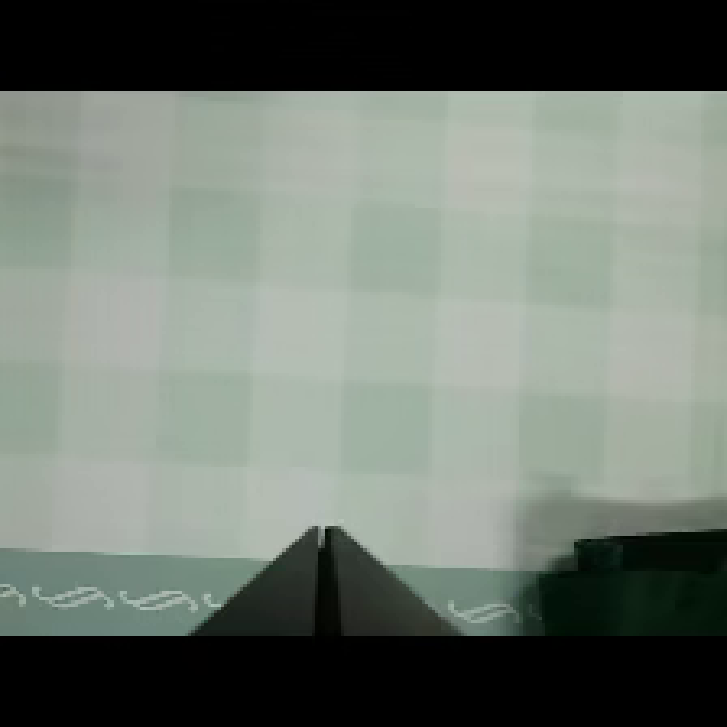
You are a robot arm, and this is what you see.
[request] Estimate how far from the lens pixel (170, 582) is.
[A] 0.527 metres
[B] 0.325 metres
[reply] [B]
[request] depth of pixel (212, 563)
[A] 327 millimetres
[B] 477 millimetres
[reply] [A]
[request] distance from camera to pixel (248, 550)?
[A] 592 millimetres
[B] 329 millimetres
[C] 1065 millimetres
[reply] [B]
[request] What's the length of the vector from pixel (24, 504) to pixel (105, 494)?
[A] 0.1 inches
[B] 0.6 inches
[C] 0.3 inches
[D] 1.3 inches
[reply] [D]
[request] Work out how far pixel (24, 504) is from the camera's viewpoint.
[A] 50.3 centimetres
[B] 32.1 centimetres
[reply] [B]
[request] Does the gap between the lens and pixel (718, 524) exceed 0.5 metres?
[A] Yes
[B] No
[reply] [B]
